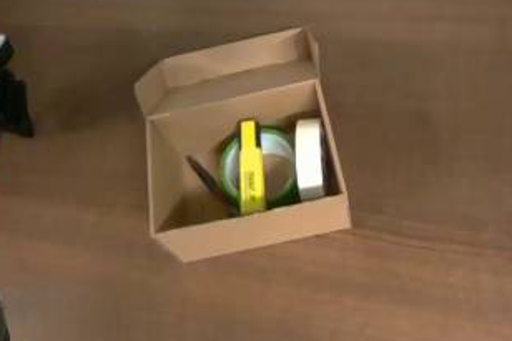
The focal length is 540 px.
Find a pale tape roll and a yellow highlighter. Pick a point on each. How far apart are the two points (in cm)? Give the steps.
Pale tape roll: at (306, 128), depth ~ 56.3 cm
Yellow highlighter: at (251, 167), depth ~ 57.1 cm
Difference in the image plane ~ 7.0 cm
Depth difference = 57.1 - 56.3 = 0.8 cm
Distance = sqrt(difference in the image plane**2 + depth difference**2) = sqrt(7.0**2 + 0.8**2) = 7.0 cm
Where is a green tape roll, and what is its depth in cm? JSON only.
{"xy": [278, 143], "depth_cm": 60.4}
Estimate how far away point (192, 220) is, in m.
0.621
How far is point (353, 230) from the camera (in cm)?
59.0
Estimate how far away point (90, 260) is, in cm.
62.4
